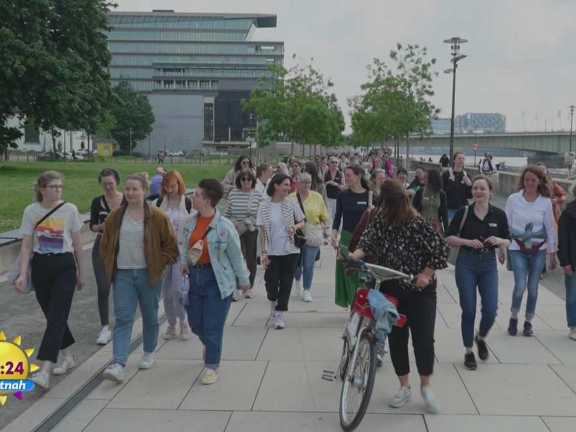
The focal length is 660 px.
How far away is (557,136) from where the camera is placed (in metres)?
75.9

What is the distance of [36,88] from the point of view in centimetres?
3361

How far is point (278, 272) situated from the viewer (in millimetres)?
7202

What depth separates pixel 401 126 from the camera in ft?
144

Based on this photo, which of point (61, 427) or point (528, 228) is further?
point (528, 228)

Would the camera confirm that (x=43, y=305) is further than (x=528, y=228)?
No

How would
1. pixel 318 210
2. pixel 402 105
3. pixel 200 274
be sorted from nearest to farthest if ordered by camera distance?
pixel 200 274, pixel 318 210, pixel 402 105

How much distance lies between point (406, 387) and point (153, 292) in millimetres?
2203

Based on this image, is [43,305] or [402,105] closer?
[43,305]

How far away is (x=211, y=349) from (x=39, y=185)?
6.26 ft

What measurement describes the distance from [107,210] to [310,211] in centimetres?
246

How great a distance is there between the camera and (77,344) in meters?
6.67

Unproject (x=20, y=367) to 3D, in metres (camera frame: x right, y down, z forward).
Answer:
(-2.28, 1.29, 5.71)

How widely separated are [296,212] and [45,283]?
9.30ft

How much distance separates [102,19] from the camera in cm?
3807

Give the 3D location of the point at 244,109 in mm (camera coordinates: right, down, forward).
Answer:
(-3048, -7554, 47053)

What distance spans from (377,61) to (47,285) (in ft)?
142

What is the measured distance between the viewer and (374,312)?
430cm

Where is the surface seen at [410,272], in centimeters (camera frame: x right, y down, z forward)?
(85, 39, 460)

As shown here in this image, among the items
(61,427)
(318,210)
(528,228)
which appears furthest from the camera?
(318,210)

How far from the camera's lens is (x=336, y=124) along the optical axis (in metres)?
62.4

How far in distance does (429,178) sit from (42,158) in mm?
65188

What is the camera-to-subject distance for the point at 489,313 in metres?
5.85
